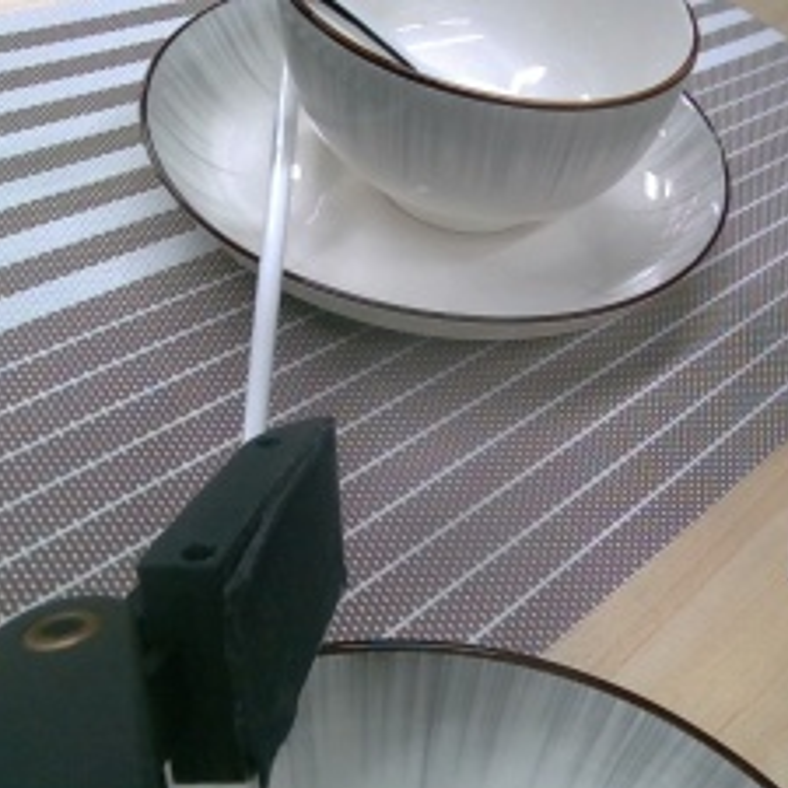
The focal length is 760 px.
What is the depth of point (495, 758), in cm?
13.4
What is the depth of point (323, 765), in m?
0.129
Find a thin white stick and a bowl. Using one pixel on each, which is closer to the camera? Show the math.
Thin white stick: at (281, 152), depth ~ 20.2 cm
Bowl: at (495, 134), depth ~ 17.8 cm
Compare the depths: 17.8 < 20.2
Answer: bowl
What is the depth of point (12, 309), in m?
0.203
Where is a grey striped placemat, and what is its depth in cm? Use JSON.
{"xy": [5, 306], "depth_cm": 20.3}
